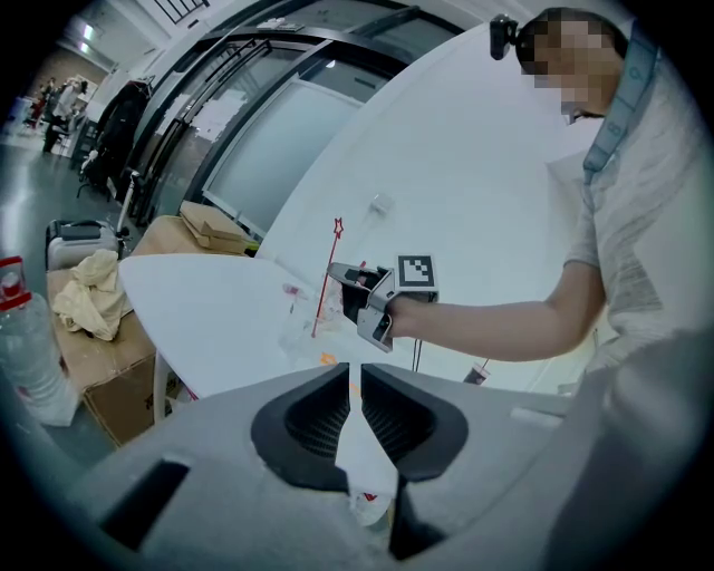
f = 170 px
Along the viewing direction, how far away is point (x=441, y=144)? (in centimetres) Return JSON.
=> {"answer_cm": 67.4}
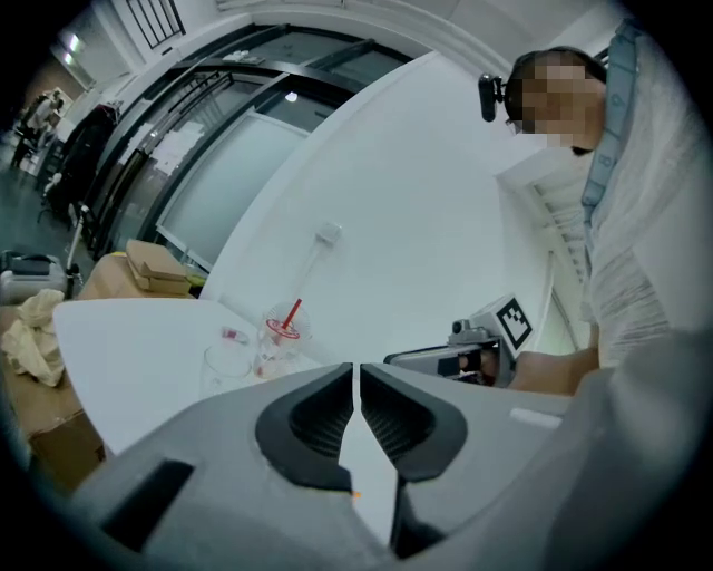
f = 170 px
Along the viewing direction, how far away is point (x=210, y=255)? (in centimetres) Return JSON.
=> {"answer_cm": 89.2}
